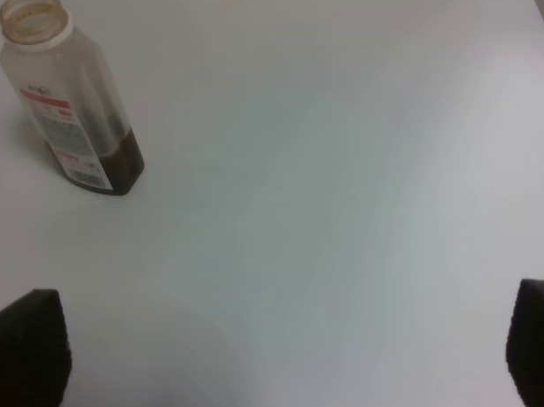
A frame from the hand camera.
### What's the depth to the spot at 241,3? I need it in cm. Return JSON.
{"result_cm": 59.2}

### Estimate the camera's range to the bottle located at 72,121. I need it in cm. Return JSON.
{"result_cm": 35.8}

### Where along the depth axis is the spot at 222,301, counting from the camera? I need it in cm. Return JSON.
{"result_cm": 37.5}

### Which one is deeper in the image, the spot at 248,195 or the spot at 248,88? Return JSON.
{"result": "spot at 248,88"}

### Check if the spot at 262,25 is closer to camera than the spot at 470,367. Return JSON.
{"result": false}

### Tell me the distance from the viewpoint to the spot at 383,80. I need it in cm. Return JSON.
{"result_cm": 52.3}

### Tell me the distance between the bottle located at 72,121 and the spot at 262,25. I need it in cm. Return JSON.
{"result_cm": 27.8}

